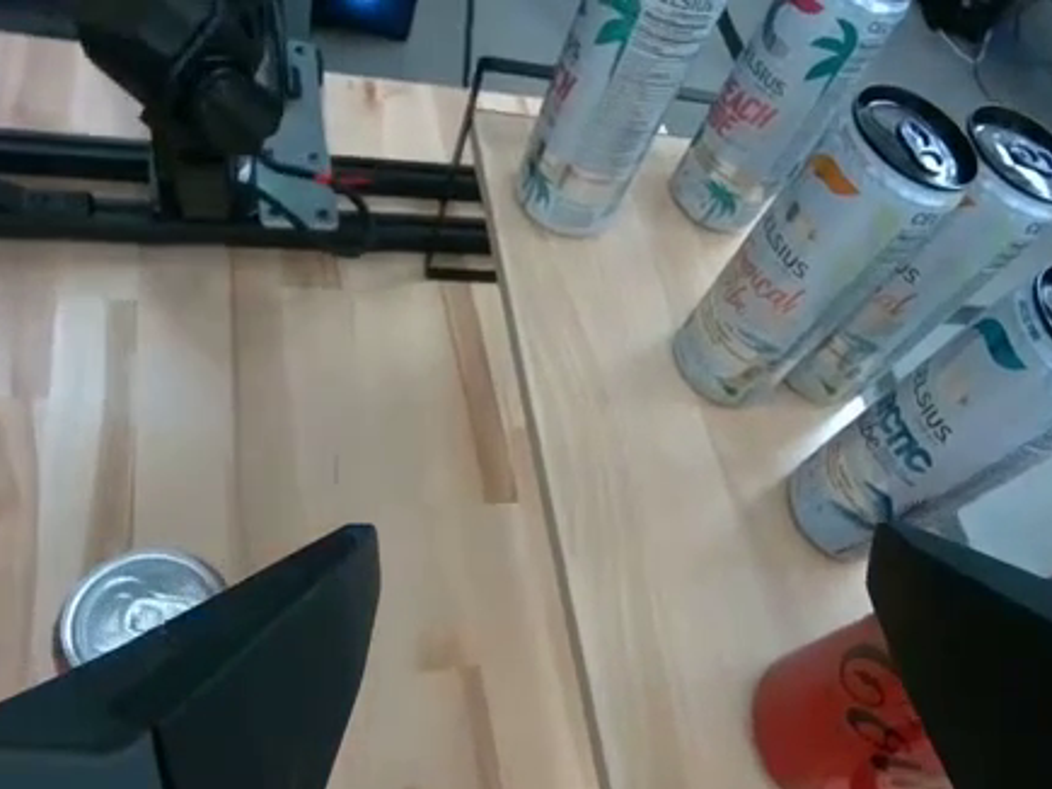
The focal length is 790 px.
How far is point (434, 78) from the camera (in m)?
1.927
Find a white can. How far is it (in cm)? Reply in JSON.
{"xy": [634, 37], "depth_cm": 32.3}
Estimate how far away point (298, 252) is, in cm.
54.1
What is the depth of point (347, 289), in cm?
53.9
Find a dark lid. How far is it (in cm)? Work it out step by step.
Position in the image: (908, 131)
Edge pixels: (865, 89), (961, 185)
Size in the image = sqrt((961 - 865)**2 + (185 - 89)**2) = 136 px
Physical size ~ 5.1 cm
Depth = focal length * physical size / size in the image = 790 * 5.1 / 136 = 29.6 cm
